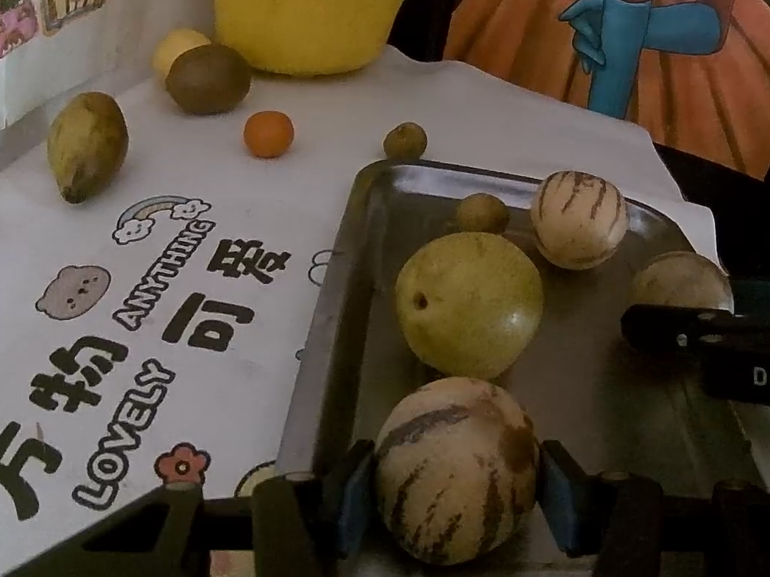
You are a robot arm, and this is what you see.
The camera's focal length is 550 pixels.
In this image, would the big yellow-green fruit at (469, 305) be right or left of the yellow bowl at (305, 24)?
Right.

Left or right: which way does the metal tray at (335, 341) travel to reach the big yellow-green fruit at (469, 305) in this shot?
Right.

Does moving the striped melon to where the yellow bowl at (305, 24) is mean moving it farther from the camera or closer to the camera?
Farther.

In the wrist camera image, does the metal tray at (335, 341) need to be moved right or left to be at the small brownish fruit at (482, 213)?
Right.

Should the mango go left or right if it is to be horizontally centred in this photo?
Right.

The white printed cloth at (11, 282) remains still. In the picture, must the striped melon travel down or up to get to it?
Up.

To put the striped melon where the yellow bowl at (305, 24) is, should it go right or left in the photo?
Left.

